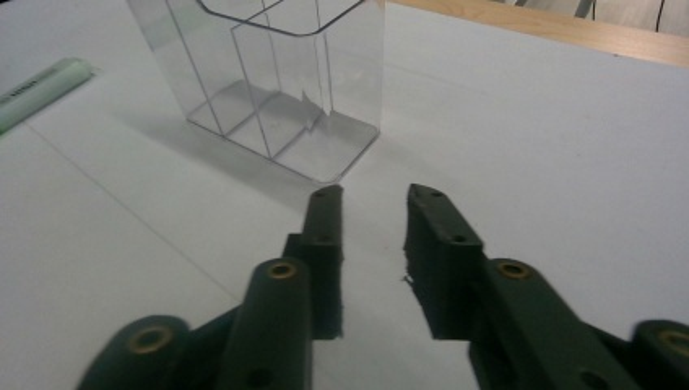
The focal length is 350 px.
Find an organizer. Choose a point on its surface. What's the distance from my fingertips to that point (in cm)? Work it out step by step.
Where the fingertips would meet: at (371, 215), depth ≈ 11.2 cm
Organizer: at (272, 64), depth ≈ 16.3 cm
Forward = object depth − fingertip depth = 16.3 − 11.2 = 5.1 cm
Right of the fingertips ≈ -4.2 cm
Down from the fingertips ≈ -6.7 cm
Distance = √(forward² + right² + down²) = √(5.1² + (-4.2)² + (-6.7)²) = 9.4 cm
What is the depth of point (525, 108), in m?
0.230
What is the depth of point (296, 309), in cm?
6.0
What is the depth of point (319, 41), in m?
0.147
